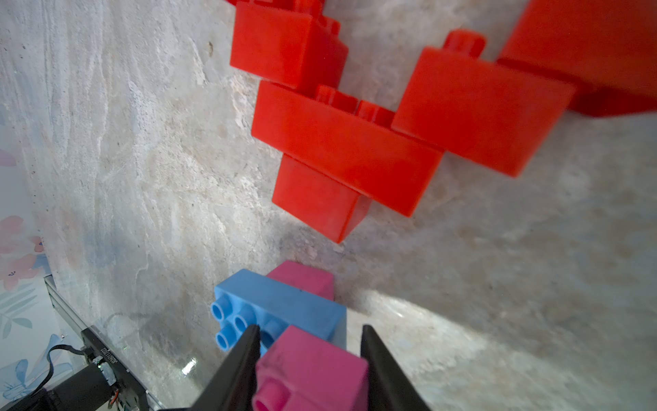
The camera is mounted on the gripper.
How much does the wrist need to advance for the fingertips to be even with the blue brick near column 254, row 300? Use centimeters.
1.2 cm.
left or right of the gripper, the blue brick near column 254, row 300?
Left!
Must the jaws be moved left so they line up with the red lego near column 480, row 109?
nope
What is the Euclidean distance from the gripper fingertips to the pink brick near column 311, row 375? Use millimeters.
Looks like 25 mm.
